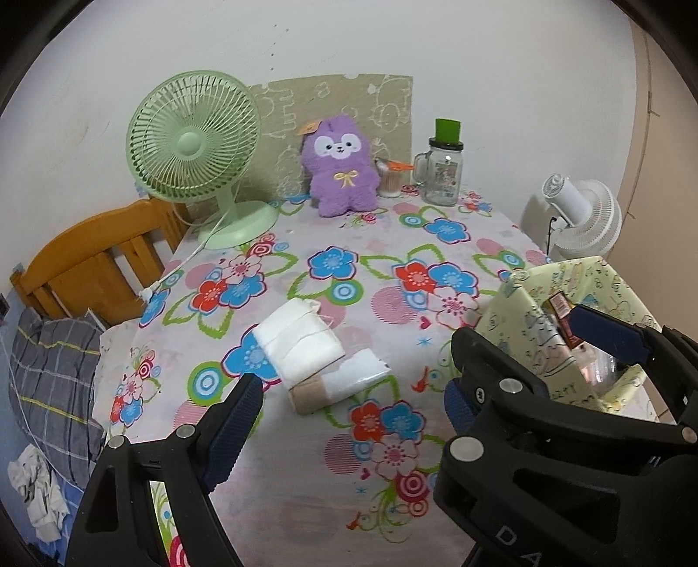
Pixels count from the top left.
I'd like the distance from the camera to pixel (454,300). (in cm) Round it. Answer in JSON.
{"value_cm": 33}

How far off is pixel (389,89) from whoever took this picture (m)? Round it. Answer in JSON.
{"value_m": 0.44}

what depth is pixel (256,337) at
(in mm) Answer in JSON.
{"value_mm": 280}

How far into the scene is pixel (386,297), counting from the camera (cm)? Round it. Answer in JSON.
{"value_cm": 34}

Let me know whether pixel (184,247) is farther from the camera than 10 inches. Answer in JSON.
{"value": true}

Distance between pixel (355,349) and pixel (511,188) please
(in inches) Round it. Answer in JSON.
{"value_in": 29}

